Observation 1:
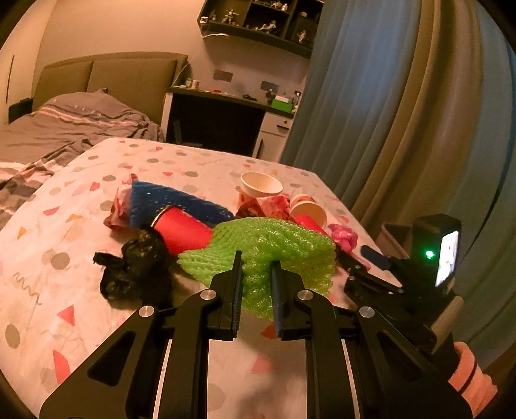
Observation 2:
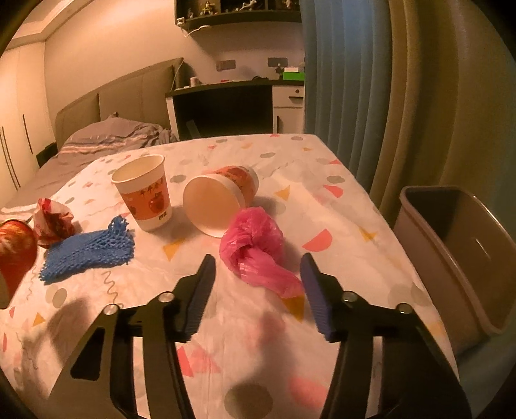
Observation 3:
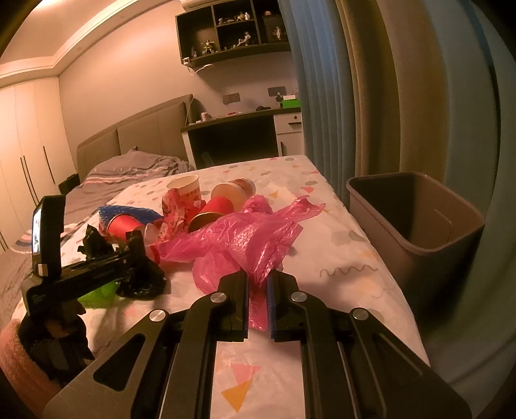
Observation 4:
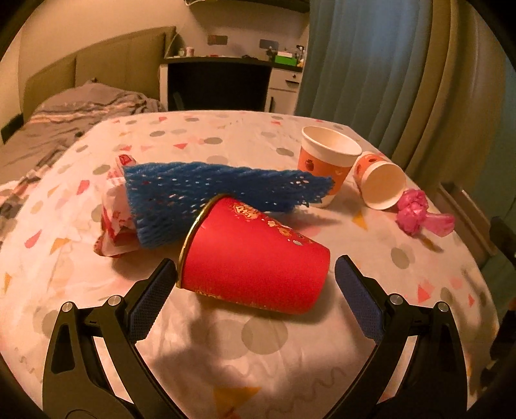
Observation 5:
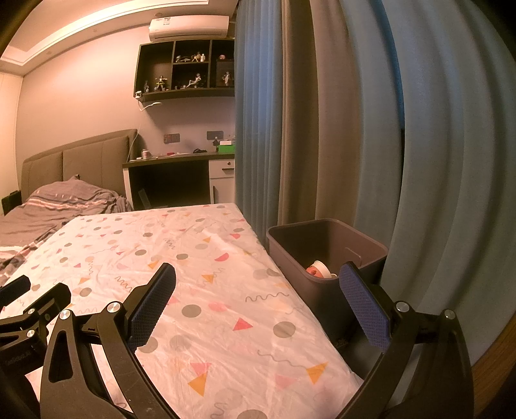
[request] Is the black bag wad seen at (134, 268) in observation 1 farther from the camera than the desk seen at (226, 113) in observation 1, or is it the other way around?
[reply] the desk
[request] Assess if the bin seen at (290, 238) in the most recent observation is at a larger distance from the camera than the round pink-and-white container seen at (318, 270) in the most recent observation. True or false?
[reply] true
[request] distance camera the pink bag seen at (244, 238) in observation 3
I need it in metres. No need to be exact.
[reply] 0.13 metres
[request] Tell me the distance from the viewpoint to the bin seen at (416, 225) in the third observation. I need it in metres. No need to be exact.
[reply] 0.39 metres
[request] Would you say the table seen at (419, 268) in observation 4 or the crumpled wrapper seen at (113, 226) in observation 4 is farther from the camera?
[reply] the table
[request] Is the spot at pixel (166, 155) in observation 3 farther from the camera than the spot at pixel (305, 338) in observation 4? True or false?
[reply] true
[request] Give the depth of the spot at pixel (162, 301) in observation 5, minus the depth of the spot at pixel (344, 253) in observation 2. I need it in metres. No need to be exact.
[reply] -0.11 metres
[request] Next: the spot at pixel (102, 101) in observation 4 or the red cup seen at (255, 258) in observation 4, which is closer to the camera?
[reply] the red cup seen at (255, 258) in observation 4
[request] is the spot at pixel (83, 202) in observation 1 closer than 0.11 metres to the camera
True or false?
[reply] false
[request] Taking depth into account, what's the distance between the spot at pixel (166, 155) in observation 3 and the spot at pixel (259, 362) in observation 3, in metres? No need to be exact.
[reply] 1.92 metres
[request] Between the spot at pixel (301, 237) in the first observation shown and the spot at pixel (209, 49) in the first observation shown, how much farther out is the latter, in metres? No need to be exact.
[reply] 1.30 metres
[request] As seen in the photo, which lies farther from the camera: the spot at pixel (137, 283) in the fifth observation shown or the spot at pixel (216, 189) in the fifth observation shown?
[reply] the spot at pixel (216, 189) in the fifth observation shown
